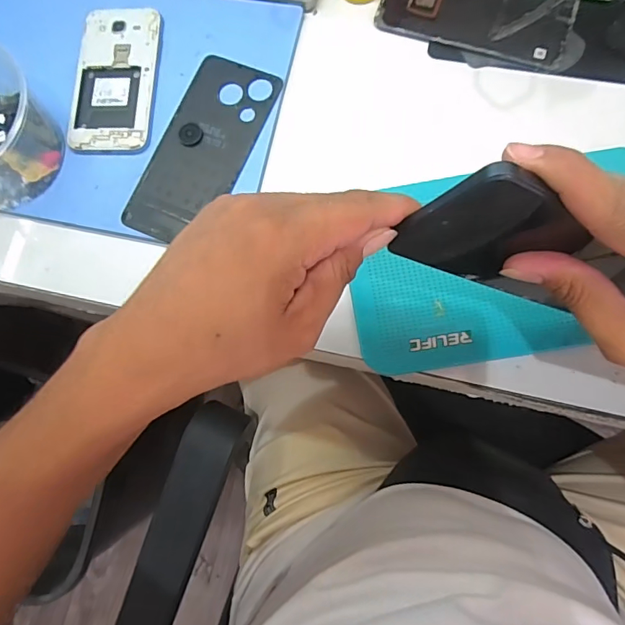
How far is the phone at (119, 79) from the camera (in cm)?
37.7
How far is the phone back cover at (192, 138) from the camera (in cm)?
36.3
